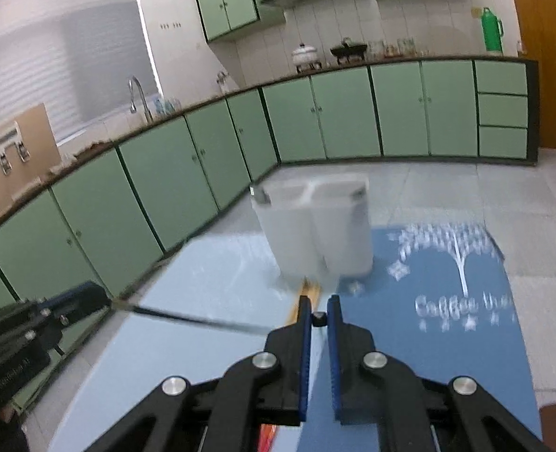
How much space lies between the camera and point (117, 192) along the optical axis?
54.18 inches

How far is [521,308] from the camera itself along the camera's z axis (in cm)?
69.5

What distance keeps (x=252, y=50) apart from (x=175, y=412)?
318.4cm

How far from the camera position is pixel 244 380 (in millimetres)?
69

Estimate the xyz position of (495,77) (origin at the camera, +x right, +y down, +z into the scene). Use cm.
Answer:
(134.1, -98.1, 126.7)

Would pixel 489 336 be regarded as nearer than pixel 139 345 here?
Yes

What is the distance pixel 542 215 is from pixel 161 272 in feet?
6.958

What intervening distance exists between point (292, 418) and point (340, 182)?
344 millimetres

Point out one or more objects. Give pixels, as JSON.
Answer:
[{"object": "black stick", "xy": [188, 319]}]

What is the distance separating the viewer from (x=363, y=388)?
67mm

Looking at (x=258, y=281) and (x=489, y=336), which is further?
(x=258, y=281)

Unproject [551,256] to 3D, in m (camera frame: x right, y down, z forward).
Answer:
(1.129, 0.123, 0.795)

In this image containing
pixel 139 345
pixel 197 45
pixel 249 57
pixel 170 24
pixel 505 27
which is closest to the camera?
pixel 139 345

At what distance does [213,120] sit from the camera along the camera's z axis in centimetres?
186.8

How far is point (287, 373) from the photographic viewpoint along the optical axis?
7.4 centimetres

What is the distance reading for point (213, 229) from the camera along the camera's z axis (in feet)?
6.132

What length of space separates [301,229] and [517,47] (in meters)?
2.150

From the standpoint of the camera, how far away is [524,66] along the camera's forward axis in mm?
1102
